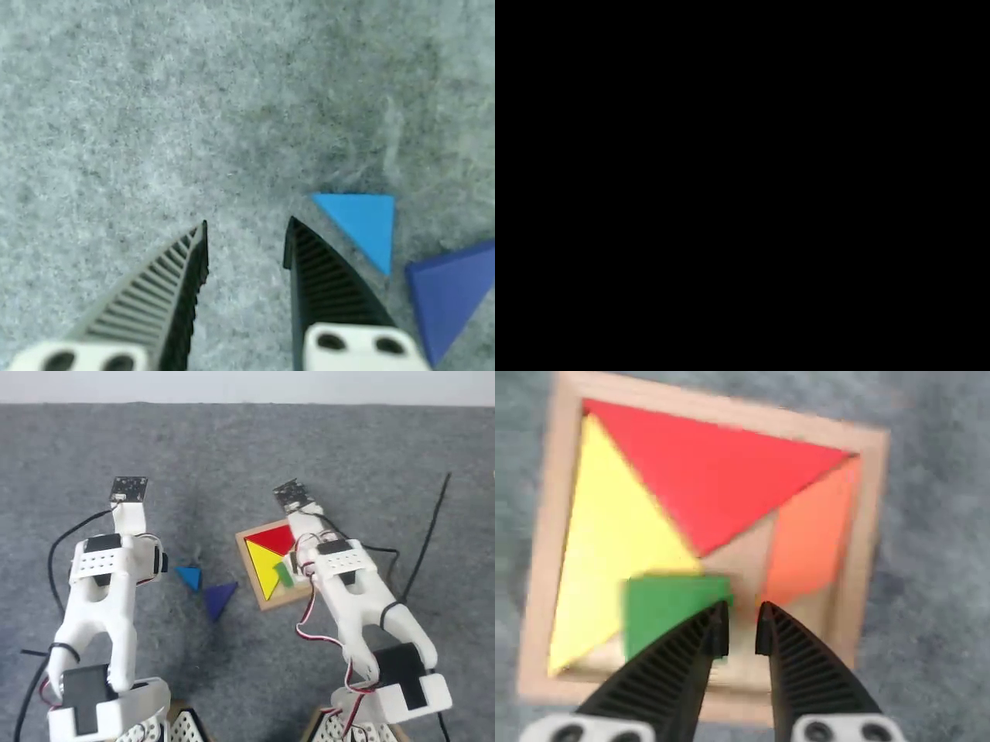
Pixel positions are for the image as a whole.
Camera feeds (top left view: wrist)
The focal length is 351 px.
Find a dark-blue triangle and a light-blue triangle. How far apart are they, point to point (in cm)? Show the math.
Dark-blue triangle: pixel (448, 290), depth ≈ 14.3 cm
Light-blue triangle: pixel (360, 220), depth ≈ 14.0 cm
Offset across the image ≈ 4.7 cm
Depth offset = 14.3 - 14.0 = 0.3 cm
Total distance = √(offset across the image² + depth offset²) = √(4.7² + 0.3²) = 4.7 cm
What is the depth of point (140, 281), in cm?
9.4
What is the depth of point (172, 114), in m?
0.140
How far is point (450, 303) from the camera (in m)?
0.144
